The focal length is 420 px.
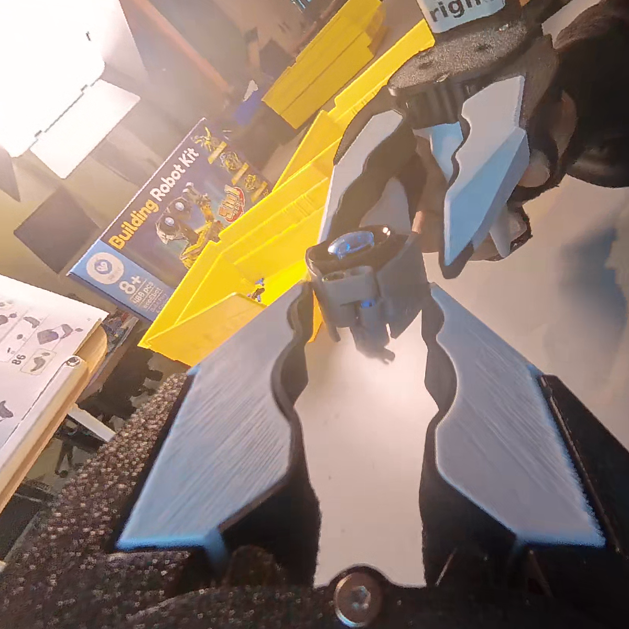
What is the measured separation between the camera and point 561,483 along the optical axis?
65 mm

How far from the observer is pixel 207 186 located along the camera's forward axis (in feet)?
2.41

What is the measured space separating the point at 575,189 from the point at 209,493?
33.5cm

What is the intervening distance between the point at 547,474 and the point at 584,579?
17 millimetres

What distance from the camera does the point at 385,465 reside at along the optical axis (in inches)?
10.99

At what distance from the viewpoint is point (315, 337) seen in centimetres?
47.1

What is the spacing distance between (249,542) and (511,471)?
4.5 centimetres

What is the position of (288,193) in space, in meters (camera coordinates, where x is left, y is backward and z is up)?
(0.030, -0.580, 0.159)

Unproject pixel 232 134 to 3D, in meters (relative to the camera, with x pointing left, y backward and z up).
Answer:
(0.169, -0.978, 0.390)

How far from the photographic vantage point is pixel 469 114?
174mm

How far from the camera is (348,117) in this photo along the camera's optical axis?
68.8cm

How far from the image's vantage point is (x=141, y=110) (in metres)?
0.74

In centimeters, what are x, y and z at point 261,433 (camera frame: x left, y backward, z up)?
(0.9, -8.1, -2.3)

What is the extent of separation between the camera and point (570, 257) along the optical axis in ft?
0.86

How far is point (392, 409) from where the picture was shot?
1.008 feet
